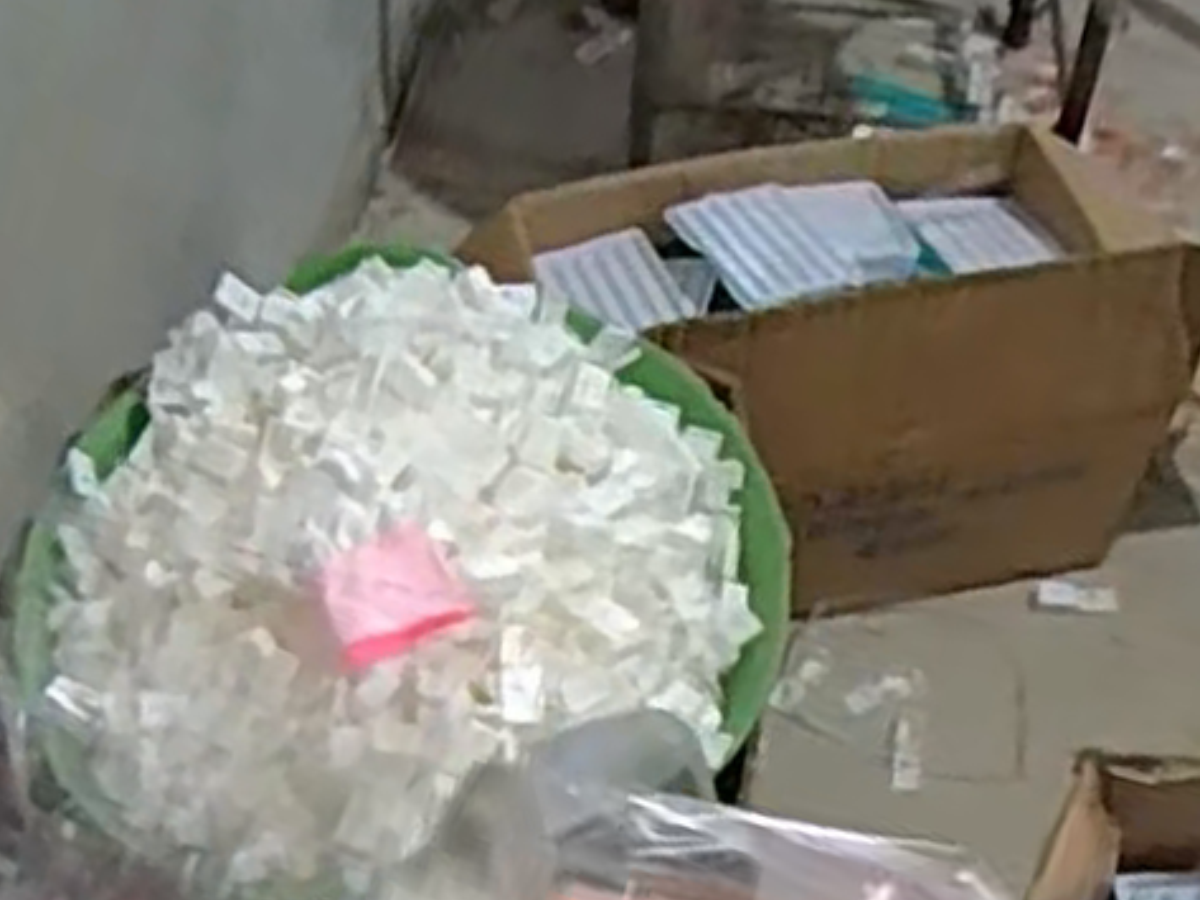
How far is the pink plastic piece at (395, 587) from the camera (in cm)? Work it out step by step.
Edges: (329, 628), (451, 563)
True size ≈ 6.5 cm
Apparent size = √((451 − 329)² + (628 − 563)²) = 138 px
Focal length ≈ 1860 px
Distance from the camera = focal length × true size / apparent size = 1860 × 6.5 / 138 = 87.6 cm
